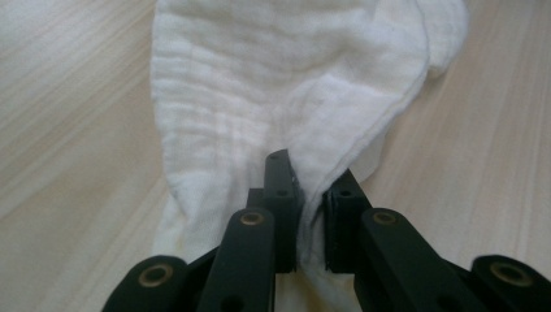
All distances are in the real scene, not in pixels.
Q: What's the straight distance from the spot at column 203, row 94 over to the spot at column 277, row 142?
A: About 3.7 centimeters
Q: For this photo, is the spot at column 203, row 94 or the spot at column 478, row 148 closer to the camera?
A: The spot at column 203, row 94
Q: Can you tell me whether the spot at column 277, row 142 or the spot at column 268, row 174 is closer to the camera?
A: The spot at column 268, row 174
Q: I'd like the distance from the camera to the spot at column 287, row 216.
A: About 7.7 centimeters
